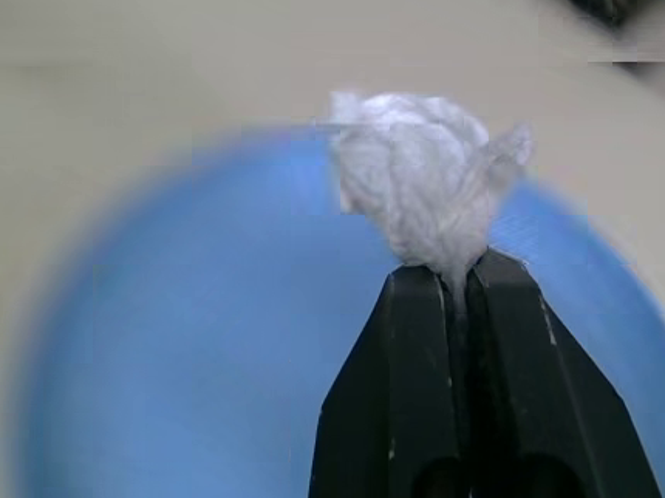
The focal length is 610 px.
1. From the camera, how far is the spot at (486, 263), in mm?
86 millimetres
2. Give me the depth of the spot at (512, 387). [mm]
63 millimetres
3. depth from camera for the spot at (249, 177)
[mm]
253 millimetres
4. What's the camera-distance offset of the spot at (596, 293) beyond the spot at (87, 426), in mm?
46 millimetres
5. How far does the camera sit from the spot at (347, 161), in mm?
100 millimetres
6. Please tell me the depth of the spot at (412, 237) as seen from the camera. [mm]
90 millimetres
7. How far from the spot at (596, 293) is the spot at (512, 387), in mm?
191 millimetres
